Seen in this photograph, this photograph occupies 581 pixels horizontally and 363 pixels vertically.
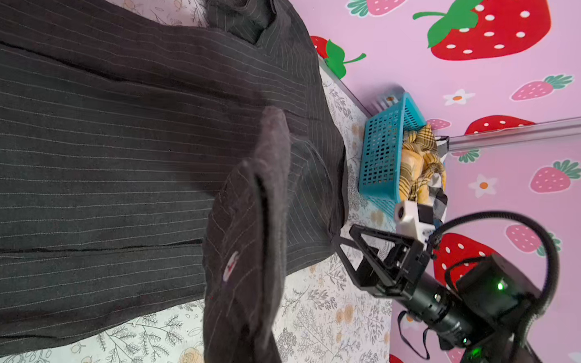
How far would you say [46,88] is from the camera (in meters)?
0.23

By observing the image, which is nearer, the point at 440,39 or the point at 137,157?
the point at 137,157

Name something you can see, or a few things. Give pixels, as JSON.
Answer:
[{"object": "teal mesh basket", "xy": [381, 149]}]

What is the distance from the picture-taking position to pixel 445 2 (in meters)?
0.48

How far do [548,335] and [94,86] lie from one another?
93.0 centimetres

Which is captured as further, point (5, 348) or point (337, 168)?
point (337, 168)

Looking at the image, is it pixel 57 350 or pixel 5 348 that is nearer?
pixel 5 348

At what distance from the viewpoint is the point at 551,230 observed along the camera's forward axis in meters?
0.70

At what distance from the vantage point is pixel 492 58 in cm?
58.1

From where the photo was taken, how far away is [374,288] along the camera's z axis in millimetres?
354

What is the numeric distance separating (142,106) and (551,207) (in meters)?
0.88

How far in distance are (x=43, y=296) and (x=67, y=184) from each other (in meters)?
0.09

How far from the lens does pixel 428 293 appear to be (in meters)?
0.36

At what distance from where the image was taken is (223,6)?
1.229ft

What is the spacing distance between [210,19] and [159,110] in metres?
0.16

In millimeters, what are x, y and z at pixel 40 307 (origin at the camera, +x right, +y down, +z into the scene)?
(-217, 102, 214)

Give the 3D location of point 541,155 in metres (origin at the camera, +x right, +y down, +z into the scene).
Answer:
(0.605, -0.060, 0.751)

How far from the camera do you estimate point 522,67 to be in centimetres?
59.7
